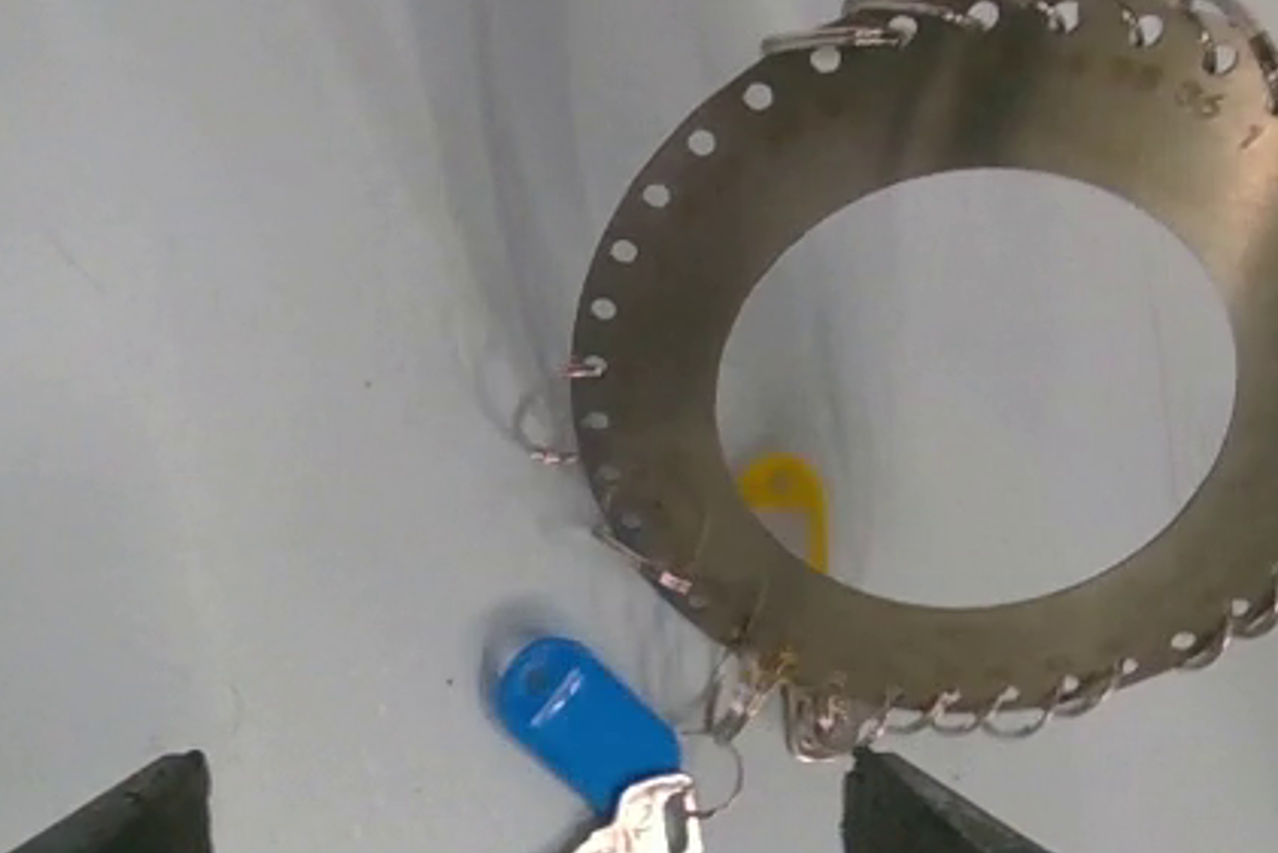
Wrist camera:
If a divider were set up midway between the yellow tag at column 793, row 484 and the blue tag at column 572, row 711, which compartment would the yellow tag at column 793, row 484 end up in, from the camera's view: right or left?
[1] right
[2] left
[1] right
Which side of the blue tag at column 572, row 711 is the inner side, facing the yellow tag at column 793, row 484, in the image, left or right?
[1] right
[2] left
[1] right
